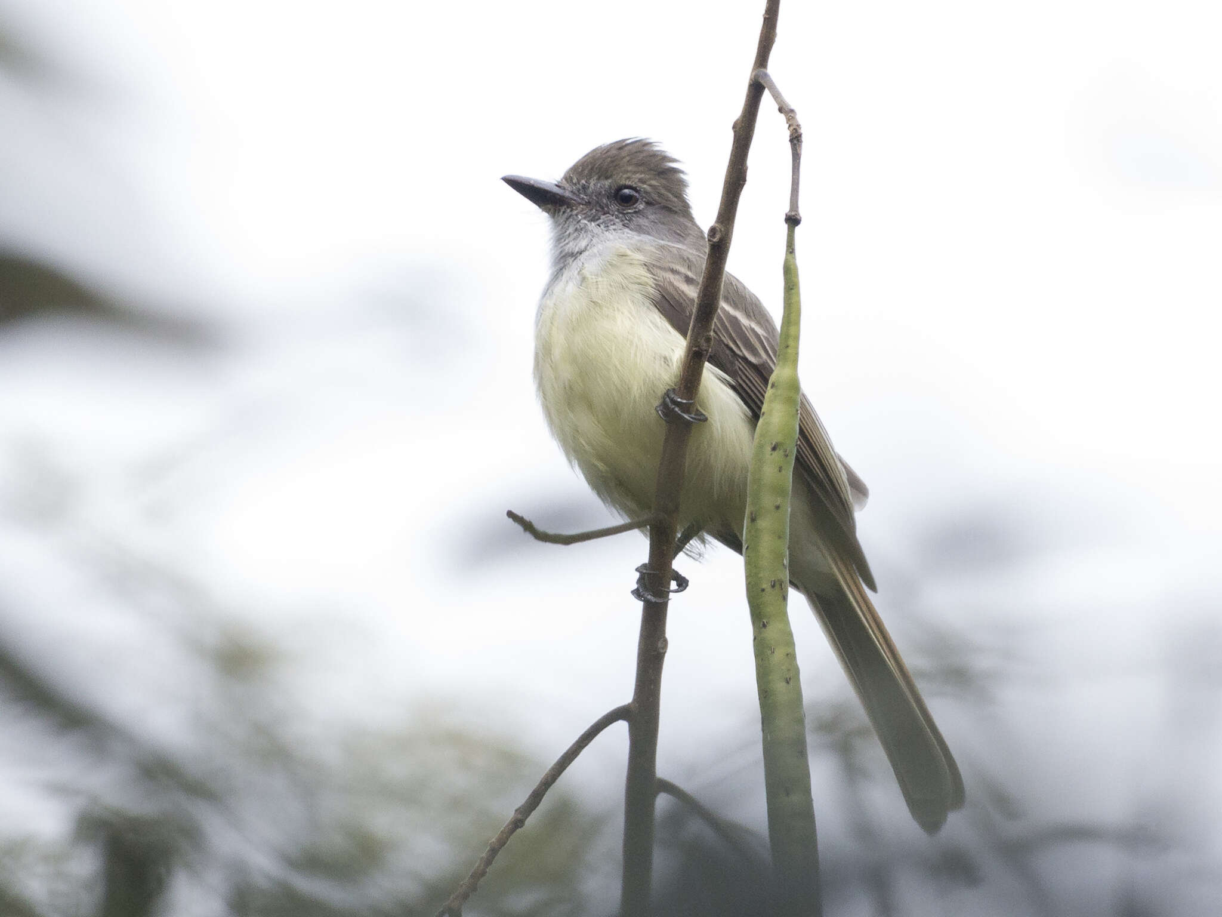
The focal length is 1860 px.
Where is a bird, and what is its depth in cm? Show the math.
Pixel: (621, 422)
Edges: (552, 182), (953, 808)
Apparent size = sqrt((953 - 552)^2 + (808 - 182)^2) = 743 px
Actual size ≈ 17.0 cm
Distance from the camera = focal length * actual size / apparent size = 1860 * 17.0 / 743 = 42.6 cm
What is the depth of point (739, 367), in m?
0.421
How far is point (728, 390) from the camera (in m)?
0.416
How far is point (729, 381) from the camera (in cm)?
41.8
